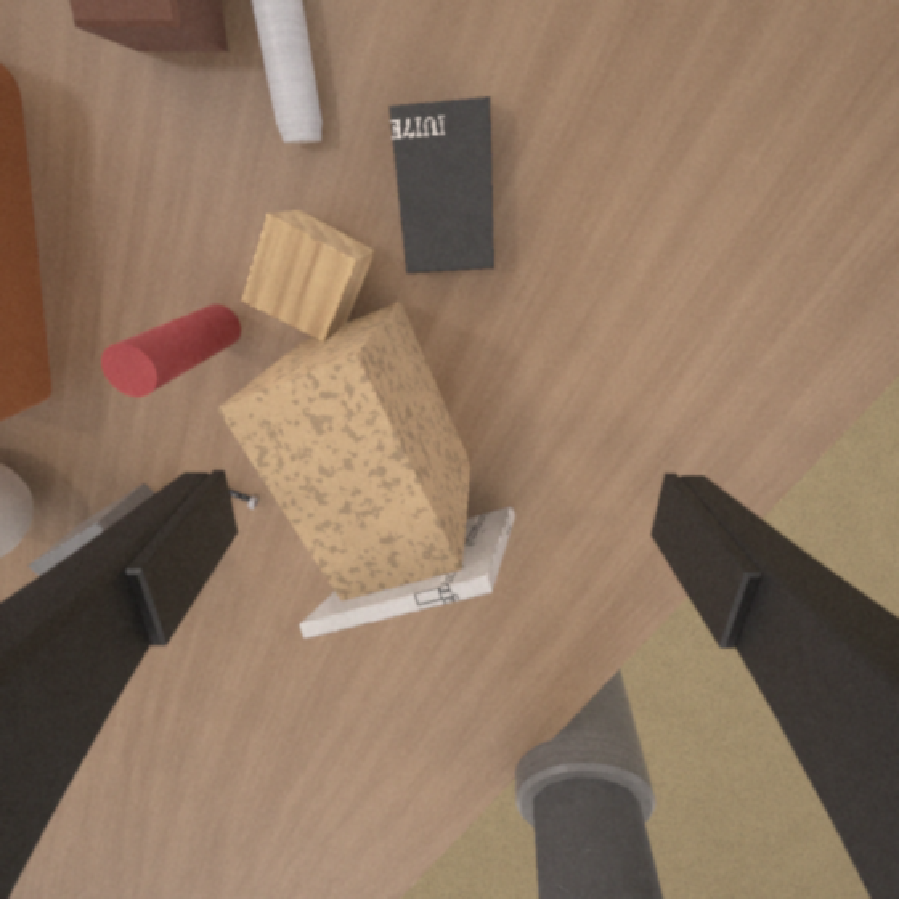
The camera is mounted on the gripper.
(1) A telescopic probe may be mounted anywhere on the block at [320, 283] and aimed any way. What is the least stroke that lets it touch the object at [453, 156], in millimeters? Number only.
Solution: 13
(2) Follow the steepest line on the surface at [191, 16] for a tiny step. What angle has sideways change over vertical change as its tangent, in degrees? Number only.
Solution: 0
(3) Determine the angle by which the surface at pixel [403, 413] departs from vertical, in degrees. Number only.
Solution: 0
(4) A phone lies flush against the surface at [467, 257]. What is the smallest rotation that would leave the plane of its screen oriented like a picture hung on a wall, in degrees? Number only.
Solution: 90
